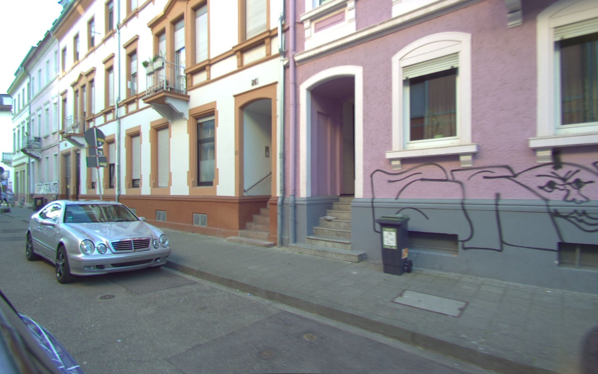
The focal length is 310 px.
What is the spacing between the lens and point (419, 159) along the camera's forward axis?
542 centimetres

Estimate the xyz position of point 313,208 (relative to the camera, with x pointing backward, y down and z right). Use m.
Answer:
(-7.15, 0.50, 0.44)

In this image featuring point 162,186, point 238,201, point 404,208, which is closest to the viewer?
point 404,208

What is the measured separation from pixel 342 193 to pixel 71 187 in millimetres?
18630

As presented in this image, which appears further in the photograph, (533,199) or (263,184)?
(263,184)

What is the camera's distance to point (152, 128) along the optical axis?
12.2 metres

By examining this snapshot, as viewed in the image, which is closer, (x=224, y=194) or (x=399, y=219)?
(x=399, y=219)

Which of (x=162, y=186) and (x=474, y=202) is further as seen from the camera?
(x=162, y=186)

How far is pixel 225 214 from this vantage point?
8.89 meters

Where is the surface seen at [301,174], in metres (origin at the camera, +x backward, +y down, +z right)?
(-7.13, -0.25, 0.17)

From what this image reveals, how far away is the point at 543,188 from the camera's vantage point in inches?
171

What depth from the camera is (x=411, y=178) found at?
5.53 meters

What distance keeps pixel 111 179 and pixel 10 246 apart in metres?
6.99

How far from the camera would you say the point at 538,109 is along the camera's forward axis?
434 cm

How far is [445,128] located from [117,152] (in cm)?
1379

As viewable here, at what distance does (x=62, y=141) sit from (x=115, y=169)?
9456mm

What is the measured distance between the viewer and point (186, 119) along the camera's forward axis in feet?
34.1

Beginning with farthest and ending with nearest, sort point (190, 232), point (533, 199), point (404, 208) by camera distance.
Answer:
point (190, 232)
point (404, 208)
point (533, 199)

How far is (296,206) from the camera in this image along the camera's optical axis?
7156mm

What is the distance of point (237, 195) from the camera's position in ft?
28.4

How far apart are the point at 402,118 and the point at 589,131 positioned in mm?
2503

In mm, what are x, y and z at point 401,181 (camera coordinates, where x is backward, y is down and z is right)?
(-5668, -83, 1946)

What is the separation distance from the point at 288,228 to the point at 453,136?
392 cm
